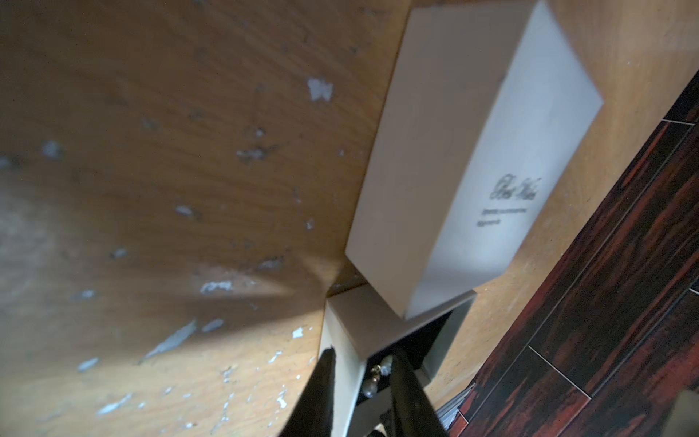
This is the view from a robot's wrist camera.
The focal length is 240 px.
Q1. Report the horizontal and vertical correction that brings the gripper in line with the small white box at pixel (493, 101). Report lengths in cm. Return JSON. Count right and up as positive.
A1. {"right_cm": 3.1, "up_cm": 8.5}

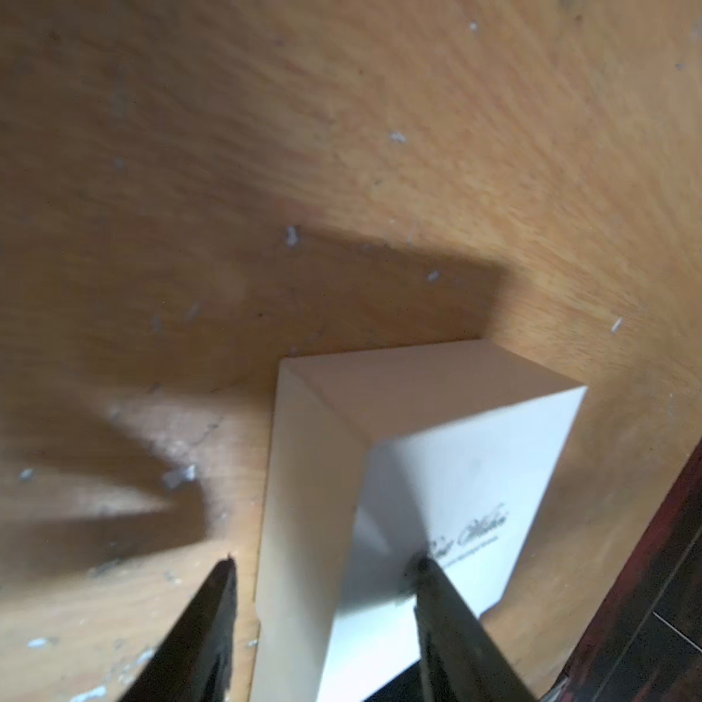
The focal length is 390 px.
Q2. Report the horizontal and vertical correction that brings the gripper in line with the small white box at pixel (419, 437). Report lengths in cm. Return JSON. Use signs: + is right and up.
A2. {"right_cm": 2.1, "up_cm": 4.0}

